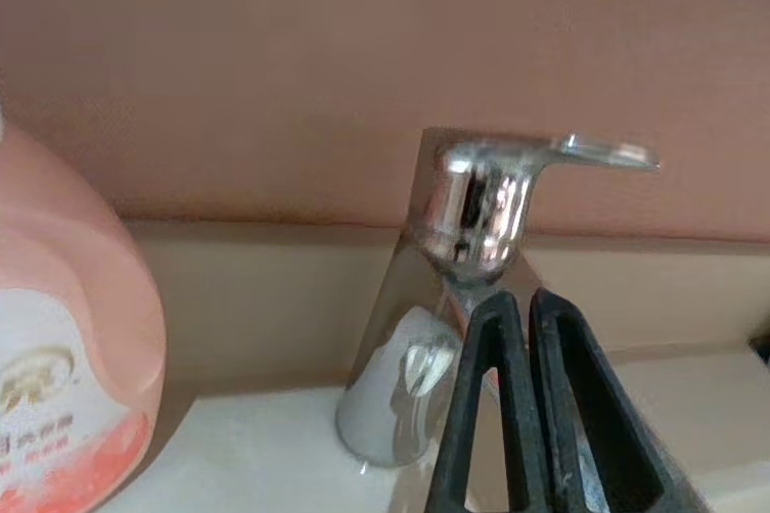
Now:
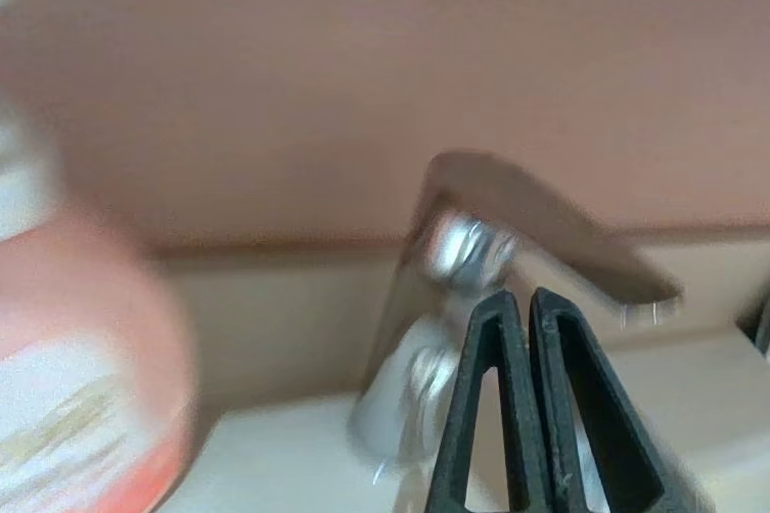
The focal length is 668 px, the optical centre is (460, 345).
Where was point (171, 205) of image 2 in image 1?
[155, 164]
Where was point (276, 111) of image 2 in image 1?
[274, 69]
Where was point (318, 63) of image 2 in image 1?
[323, 19]
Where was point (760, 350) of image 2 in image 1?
out of view
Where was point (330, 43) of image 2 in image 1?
out of view
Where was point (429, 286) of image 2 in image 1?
[427, 271]
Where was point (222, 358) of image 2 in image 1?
[203, 336]
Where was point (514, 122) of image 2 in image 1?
[530, 104]
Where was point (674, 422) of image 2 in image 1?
[679, 440]
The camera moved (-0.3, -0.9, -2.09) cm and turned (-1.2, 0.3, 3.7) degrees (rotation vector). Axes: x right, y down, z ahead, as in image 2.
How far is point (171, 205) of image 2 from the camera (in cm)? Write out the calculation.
In image 1: (155, 164)
Lens distortion: small
Corrected for the turn = (155, 164) rotated by (1.2, -0.3, -3.7) degrees = (137, 169)
Shift in y = 169 - 205 = -36 px
Pixels from centre = 169 - 345 = -176 px
Depth = (focal length × move down - pixels from centre × move ahead) / shift = (668 × (-0.9) - (-176) × (-2.09)) / (-36) = (-601.2 - 367.84) / (-36) = -969.04 / (-36) = 26.9 cm
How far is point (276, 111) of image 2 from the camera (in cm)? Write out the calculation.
In image 1: (274, 69)
Lens distortion: small
Corrected for the turn = (274, 69) rotated by (1.2, -0.3, -3.7) degrees = (251, 65)
Shift in y = 65 - 111 = -46 px
Pixels from centre = 65 - 345 = -280 px
Depth = (focal length × move down - pixels from centre × move ahead) / shift = (668 × (-0.9) - (-280) × (-2.09)) / (-46) = (-601.2 - 585.2) / (-46) = -1186.4 / (-46) = 25.8 cm
